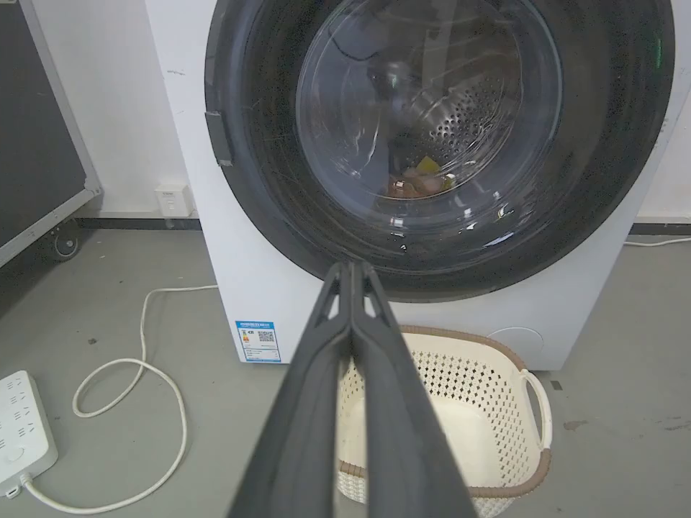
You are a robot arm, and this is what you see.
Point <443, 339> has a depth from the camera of 23.2 in.
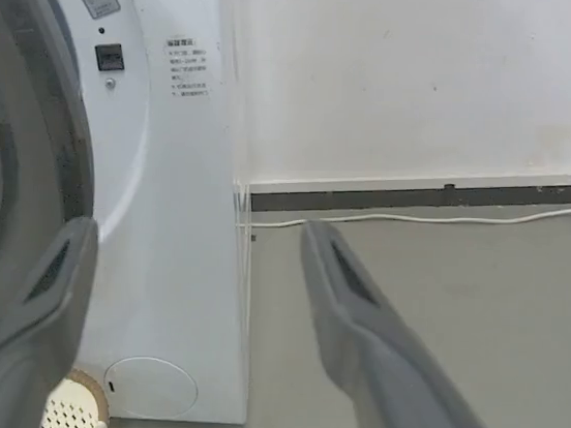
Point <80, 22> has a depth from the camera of 15.4 in.
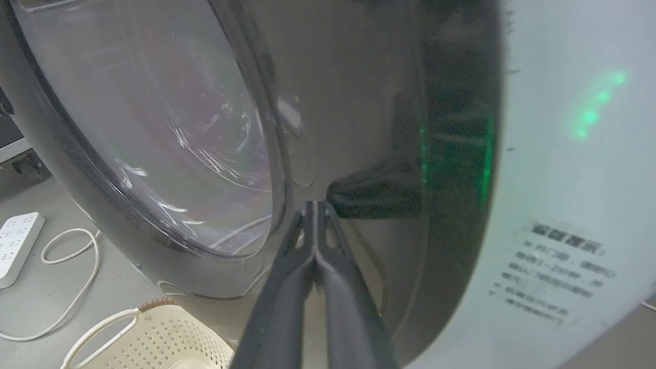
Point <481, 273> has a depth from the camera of 5.0 in.
